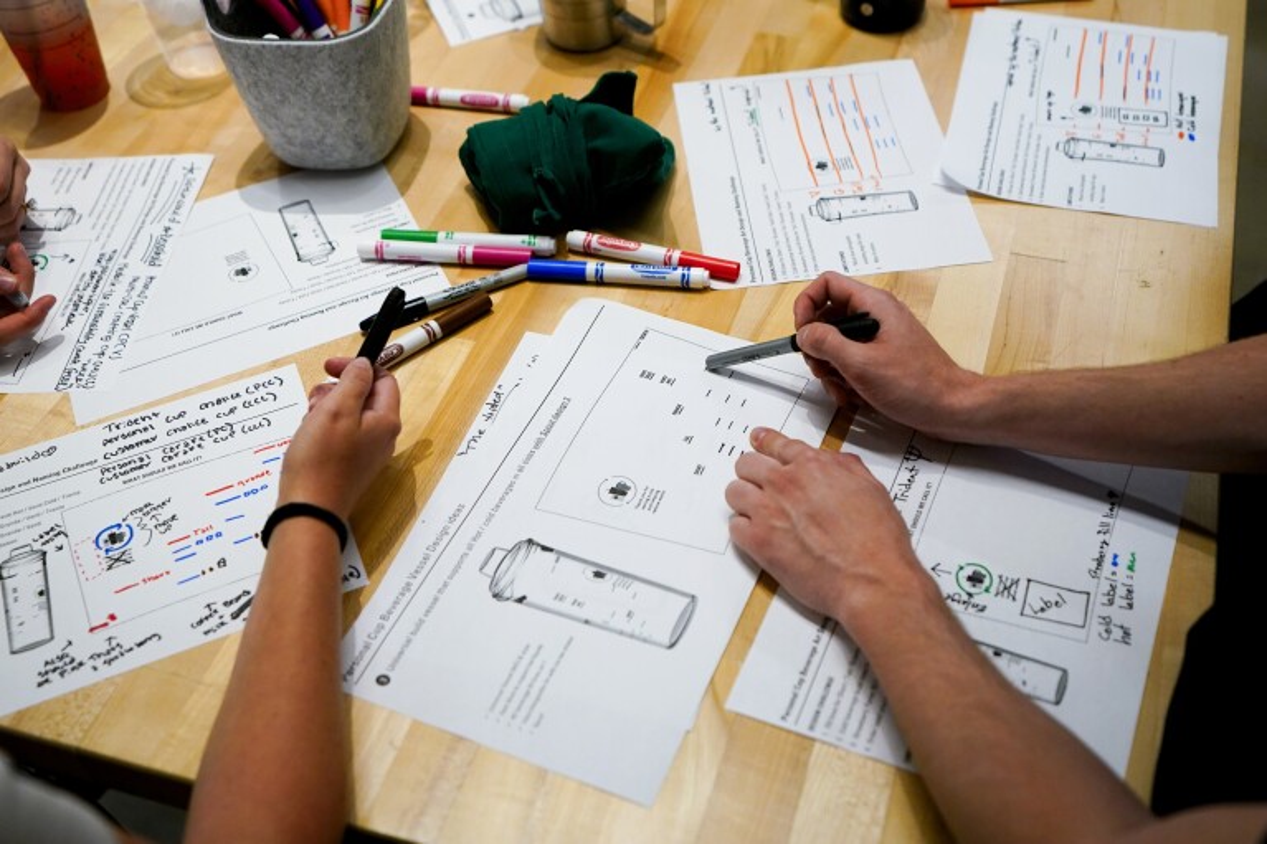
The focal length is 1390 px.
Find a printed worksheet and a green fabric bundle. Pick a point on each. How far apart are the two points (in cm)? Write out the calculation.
Printed worksheet: at (582, 552), depth ≈ 81.9 cm
Green fabric bundle: at (567, 161), depth ≈ 97.7 cm
Difference across the image ≈ 26.1 cm
Depth difference = 97.7 - 81.9 = 15.8 cm
Distance = √(difference across the image² + depth difference²) = √(26.1² + 15.8²) = 30.5 cm
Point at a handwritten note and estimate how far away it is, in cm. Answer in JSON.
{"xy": [1001, 585], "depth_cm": 79.8}
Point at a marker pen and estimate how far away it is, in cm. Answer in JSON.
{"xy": [618, 273], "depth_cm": 96.0}
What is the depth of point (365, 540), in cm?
83.5
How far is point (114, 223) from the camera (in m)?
1.037
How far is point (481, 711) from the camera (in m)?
0.760
